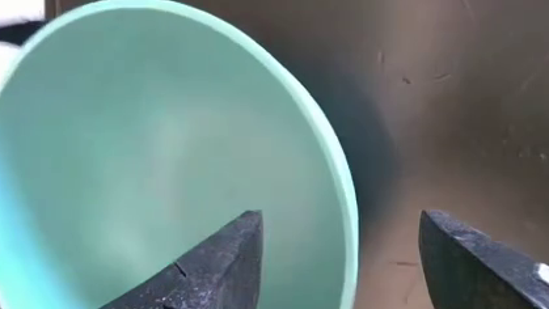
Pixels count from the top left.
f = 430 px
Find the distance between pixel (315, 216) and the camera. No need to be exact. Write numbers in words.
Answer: seventeen centimetres
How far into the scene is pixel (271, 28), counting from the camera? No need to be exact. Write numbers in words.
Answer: nineteen centimetres
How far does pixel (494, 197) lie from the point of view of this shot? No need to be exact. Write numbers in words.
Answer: sixteen centimetres
